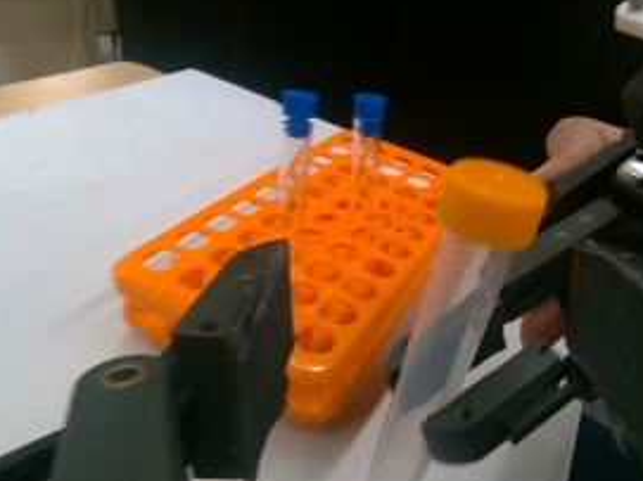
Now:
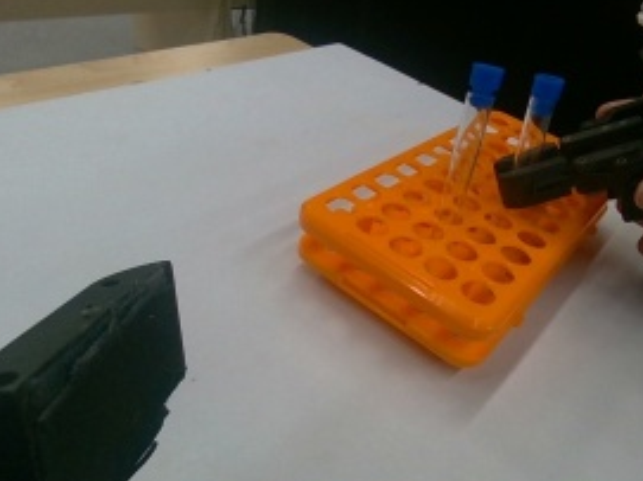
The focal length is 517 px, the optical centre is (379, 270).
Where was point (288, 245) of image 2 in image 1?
[114, 308]
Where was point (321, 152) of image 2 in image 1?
[164, 192]
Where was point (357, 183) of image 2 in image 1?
[182, 231]
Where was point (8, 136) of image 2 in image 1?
out of view
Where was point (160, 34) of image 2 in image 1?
[19, 66]
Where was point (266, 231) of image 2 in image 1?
[92, 292]
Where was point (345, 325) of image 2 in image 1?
hidden
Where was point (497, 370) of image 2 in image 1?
[356, 415]
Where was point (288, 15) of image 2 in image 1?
[156, 38]
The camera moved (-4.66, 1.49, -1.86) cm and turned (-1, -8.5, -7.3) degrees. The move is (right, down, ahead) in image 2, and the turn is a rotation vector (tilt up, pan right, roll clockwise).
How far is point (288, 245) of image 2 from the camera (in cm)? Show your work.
Same point in image 1: (114, 308)
Lens distortion: small
Corrected for the turn = (114, 308) rotated by (1, 8.5, 7.3) degrees = (203, 270)
Shift in x = 203 - 288 = -85 px
Pixels from centre = 203 - 379 = -176 px
Depth = (focal length × move right - pixels from centre × move ahead) / shift = (517 × (-4.66) - (-176) × (-1.86)) / (-85) = (-2409.22 - 327.36) / (-85) = -2736.58 / (-85) = 32.2 cm
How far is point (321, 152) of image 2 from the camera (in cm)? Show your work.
Same point in image 1: (164, 192)
Lens distortion: small
Corrected for the turn = (164, 192) rotated by (1, 8.5, 7.3) degrees = (260, 166)
Shift in x = 260 - 321 = -61 px
Pixels from centre = 260 - 379 = -119 px
Depth = (focal length × move right - pixels from centre × move ahead) / shift = (517 × (-4.66) - (-119) × (-1.86)) / (-61) = (-2409.22 - 221.34) / (-61) = -2630.56 / (-61) = 43.1 cm
